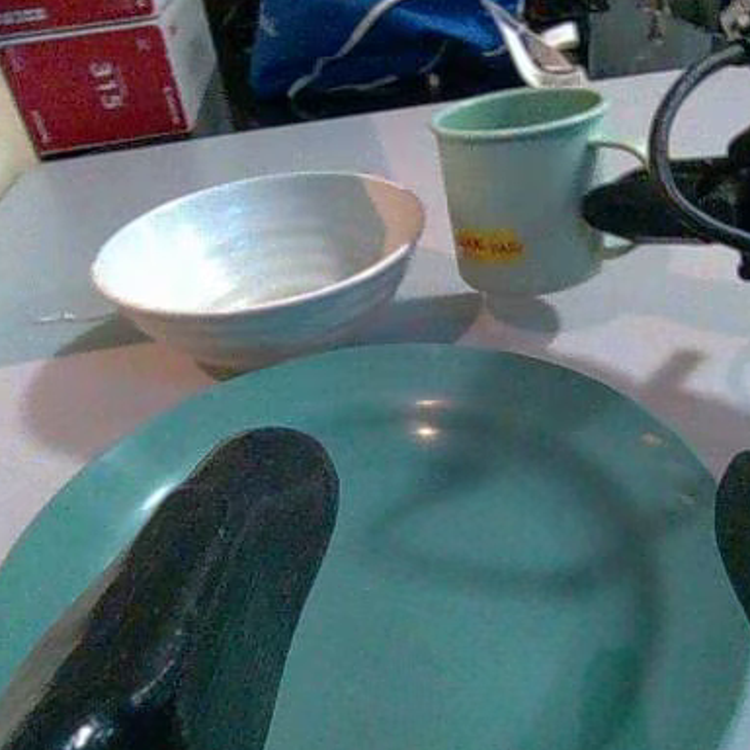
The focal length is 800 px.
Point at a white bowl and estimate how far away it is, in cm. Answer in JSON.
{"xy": [254, 272], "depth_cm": 42.8}
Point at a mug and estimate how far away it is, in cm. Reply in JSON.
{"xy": [518, 151], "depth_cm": 32.3}
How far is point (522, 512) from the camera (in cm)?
28.0
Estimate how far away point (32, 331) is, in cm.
44.6
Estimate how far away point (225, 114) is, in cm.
83.8
